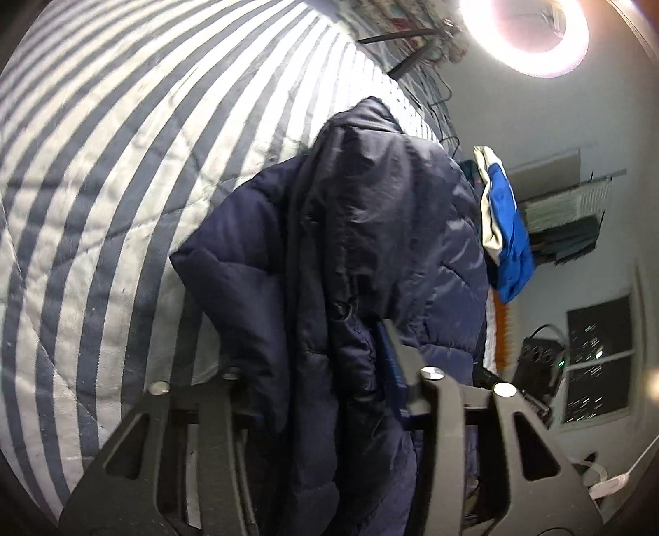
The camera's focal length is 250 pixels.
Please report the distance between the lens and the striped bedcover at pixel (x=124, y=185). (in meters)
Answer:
Approximately 0.097m.
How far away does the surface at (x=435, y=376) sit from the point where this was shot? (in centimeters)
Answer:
It's about 7.4cm away.
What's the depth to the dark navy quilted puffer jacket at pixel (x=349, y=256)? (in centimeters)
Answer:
About 11.9cm from the camera.
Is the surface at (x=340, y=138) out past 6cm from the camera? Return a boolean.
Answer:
True
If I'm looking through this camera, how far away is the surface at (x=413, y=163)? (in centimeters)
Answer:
Roughly 14.3cm from the viewpoint.
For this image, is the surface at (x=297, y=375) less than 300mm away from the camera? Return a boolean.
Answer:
True
